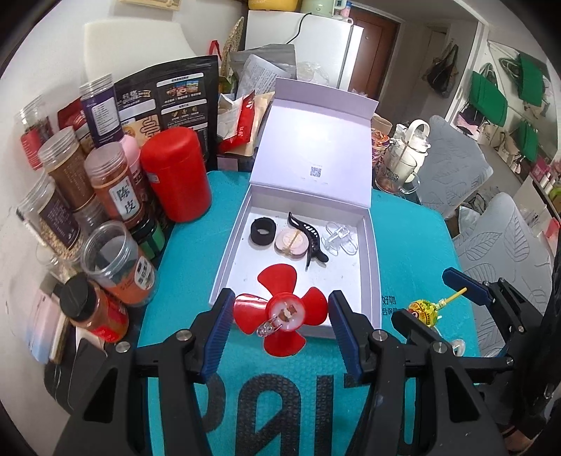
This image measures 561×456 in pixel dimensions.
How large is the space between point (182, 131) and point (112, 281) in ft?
0.81

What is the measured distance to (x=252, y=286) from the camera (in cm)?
31.3

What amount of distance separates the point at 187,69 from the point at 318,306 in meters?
0.41

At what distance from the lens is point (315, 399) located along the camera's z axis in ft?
0.73

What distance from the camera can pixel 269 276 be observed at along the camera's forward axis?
11.8 centimetres

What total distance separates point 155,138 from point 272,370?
38.7 centimetres

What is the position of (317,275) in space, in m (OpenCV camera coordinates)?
(0.060, 0.061, 0.336)

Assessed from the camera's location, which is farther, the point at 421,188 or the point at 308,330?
the point at 421,188

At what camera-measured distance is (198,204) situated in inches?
14.15

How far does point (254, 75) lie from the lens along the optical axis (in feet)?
1.46

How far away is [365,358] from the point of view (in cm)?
6.2

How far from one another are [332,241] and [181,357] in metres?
0.35

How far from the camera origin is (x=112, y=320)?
209 mm

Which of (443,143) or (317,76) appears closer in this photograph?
(317,76)

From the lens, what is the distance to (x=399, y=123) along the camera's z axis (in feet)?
7.85

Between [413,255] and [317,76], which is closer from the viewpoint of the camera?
[413,255]

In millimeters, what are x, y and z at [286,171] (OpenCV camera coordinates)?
(13, -117, 369)

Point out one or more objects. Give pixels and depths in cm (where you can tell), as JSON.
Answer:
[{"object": "pink round compact", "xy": [290, 242], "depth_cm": 35.2}, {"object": "red four-petal flower clip", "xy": [282, 310], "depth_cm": 9.5}, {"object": "black ring", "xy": [263, 235]}, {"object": "red canister", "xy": [175, 172], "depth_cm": 28.5}, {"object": "open white box", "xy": [224, 261], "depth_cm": 28.2}, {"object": "clear clip", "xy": [339, 236]}]
